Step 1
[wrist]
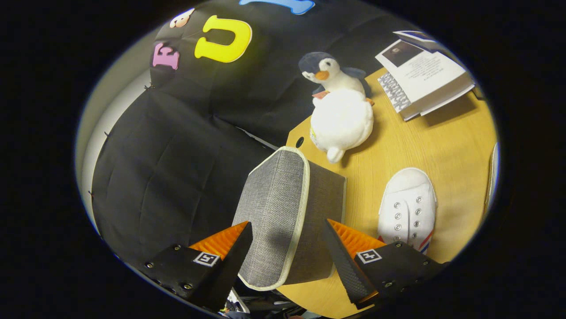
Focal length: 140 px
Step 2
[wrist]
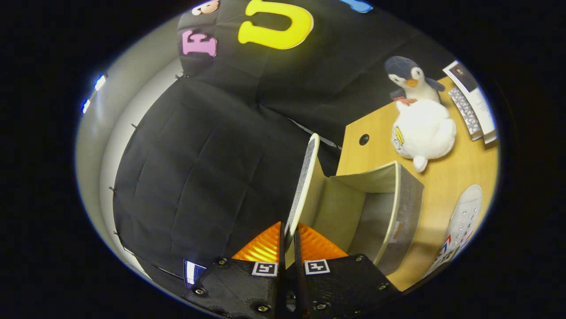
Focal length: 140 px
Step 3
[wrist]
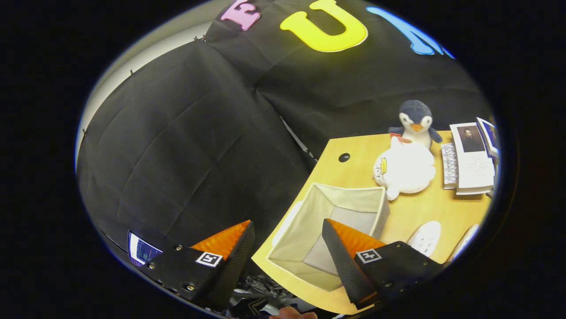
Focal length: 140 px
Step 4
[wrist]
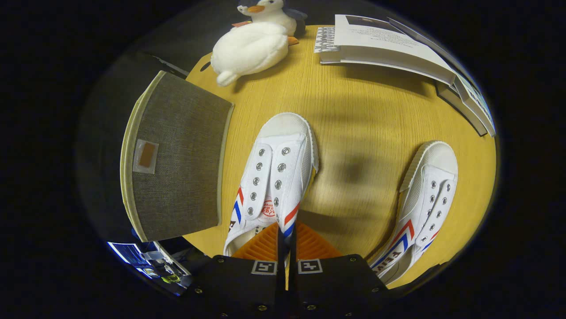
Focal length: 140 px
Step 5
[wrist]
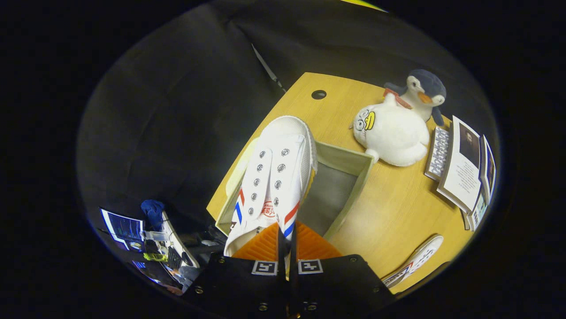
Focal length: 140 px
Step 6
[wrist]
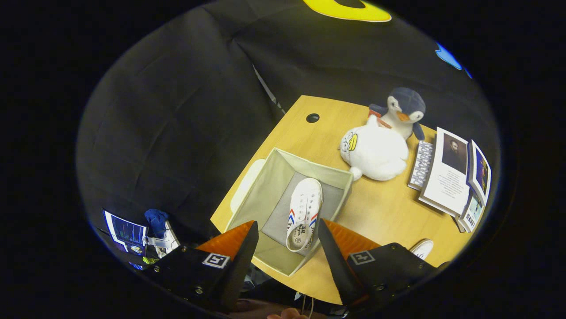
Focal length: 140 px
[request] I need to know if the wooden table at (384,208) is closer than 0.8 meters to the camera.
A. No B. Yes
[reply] B
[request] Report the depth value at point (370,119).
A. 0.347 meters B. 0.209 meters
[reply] A
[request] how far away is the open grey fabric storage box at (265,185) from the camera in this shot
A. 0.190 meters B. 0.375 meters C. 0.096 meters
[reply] B
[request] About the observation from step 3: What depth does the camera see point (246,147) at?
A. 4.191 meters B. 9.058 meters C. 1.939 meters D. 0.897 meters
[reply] D
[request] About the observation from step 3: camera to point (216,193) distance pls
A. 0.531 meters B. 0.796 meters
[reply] B
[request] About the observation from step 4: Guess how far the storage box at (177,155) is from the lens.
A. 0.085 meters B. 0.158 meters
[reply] B
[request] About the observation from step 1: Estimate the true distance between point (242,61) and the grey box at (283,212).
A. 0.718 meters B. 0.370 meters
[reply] A
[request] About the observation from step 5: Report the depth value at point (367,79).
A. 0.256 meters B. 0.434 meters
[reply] B
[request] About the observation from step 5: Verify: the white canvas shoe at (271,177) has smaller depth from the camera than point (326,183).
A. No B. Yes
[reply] B
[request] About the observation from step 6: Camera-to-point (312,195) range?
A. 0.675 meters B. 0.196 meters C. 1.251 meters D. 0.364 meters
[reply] D
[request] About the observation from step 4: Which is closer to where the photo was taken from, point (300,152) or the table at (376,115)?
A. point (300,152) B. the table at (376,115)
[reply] A
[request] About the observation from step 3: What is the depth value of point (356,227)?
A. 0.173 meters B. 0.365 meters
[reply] B
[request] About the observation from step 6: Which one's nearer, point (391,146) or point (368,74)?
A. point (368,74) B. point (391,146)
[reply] B
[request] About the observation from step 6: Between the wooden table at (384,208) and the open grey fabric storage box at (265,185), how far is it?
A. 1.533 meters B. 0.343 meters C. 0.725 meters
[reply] B
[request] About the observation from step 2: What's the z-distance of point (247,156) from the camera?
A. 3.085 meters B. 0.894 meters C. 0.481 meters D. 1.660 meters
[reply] B
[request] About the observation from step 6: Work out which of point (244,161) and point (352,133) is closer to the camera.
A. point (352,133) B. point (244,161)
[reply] A
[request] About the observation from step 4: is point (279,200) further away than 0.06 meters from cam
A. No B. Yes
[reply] B
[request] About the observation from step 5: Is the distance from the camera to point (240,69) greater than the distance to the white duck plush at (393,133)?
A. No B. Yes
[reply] B
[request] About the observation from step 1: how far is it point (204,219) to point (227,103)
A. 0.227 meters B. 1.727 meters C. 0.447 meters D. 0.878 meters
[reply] D
